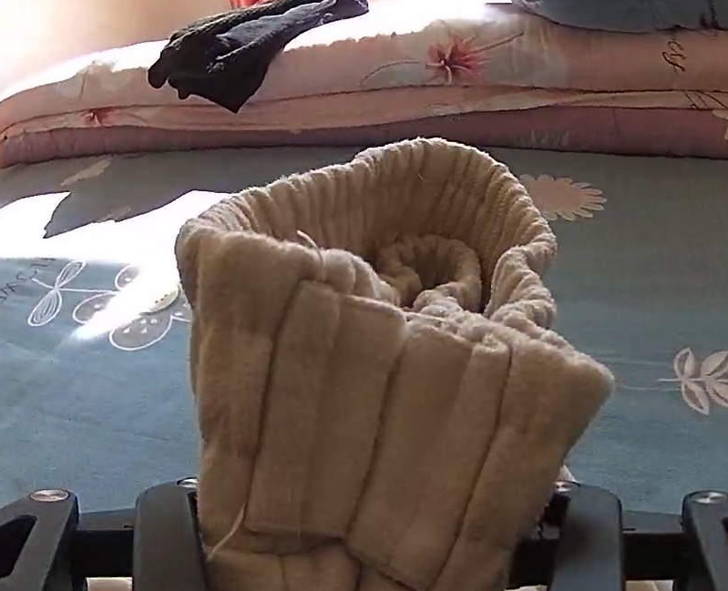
In this image, the depth of the black garment located at (259, 35) is roughly 98 centimeters.
Between pixel (105, 6) and the cream trousers located at (395, 363), the one lying at greater depth is pixel (105, 6).
Pixel (490, 415) has a depth from the camera of 9 centimeters.
Pixel (76, 328) has a depth from the camera of 63 centimeters.
The distance from the camera to pixel (405, 560) is 9 centimeters.
Pixel (606, 22) has a depth from the camera of 83 centimeters.
